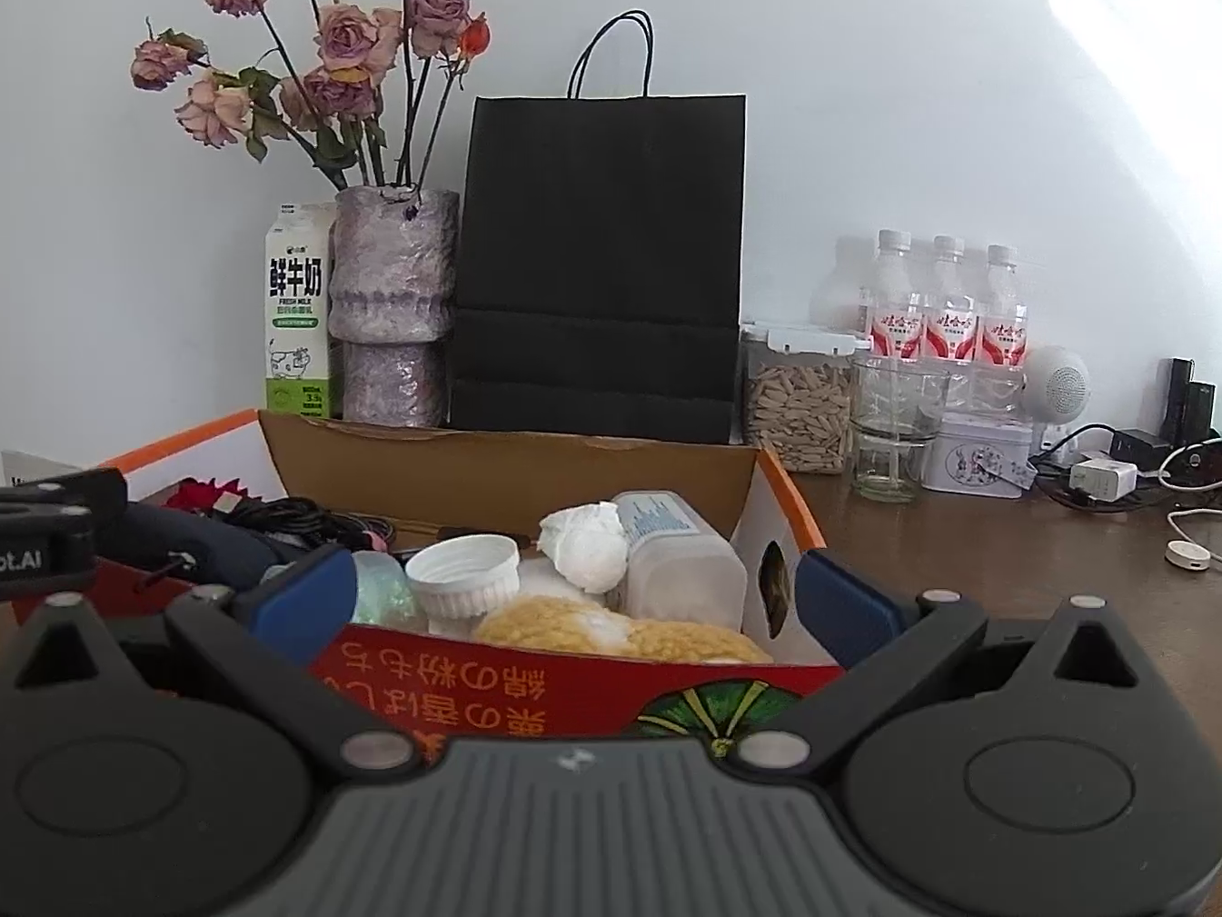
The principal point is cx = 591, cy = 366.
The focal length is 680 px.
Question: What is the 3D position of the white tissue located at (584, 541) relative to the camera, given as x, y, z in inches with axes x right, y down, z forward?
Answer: (0.1, 2.3, 10.1)

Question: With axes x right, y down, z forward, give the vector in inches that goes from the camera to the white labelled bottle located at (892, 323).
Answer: (11.6, -2.5, 23.0)

